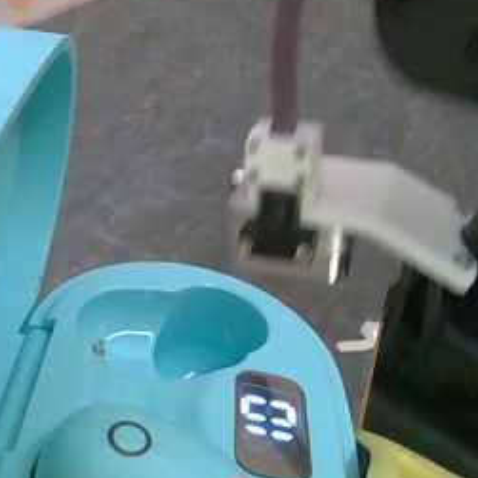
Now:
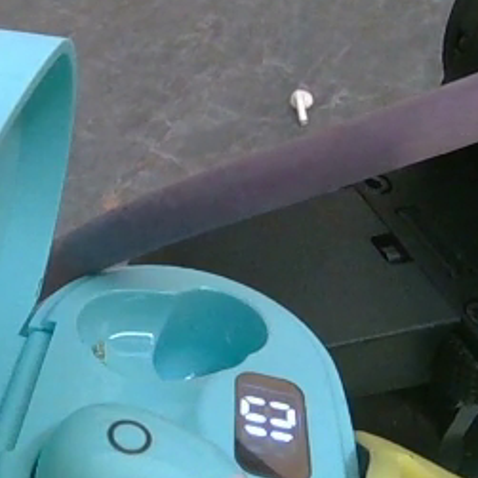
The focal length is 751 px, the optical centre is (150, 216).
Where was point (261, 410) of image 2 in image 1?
moved
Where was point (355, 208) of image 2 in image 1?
hidden
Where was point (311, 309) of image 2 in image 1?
hidden
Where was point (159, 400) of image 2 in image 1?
moved
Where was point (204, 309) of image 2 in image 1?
moved
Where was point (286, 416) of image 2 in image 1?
moved
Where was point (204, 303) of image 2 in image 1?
moved
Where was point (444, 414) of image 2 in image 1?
out of view
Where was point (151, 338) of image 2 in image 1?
moved
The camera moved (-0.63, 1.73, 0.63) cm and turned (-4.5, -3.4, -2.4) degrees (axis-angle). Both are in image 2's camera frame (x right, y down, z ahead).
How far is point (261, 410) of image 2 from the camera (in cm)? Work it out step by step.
In image 1: it moved, so can't triangulate
Depth ~ 8.4 cm
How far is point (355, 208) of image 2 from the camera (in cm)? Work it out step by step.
In image 1: hidden, so can't triangulate
Depth ~ 14.7 cm
